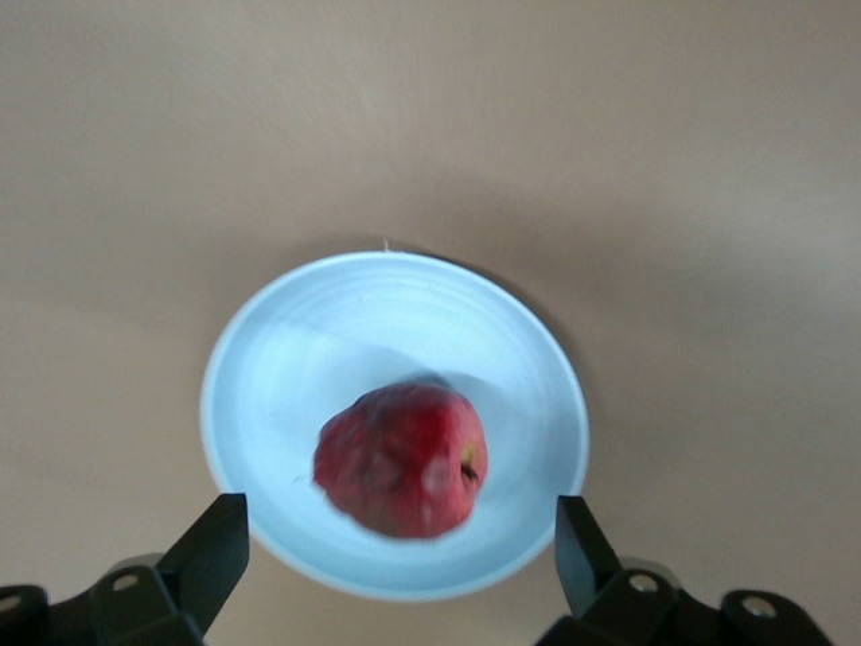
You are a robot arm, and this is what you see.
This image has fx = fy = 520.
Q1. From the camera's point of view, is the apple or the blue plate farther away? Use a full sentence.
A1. Comparing the apple and the blue plate, the more distant object is the blue plate.

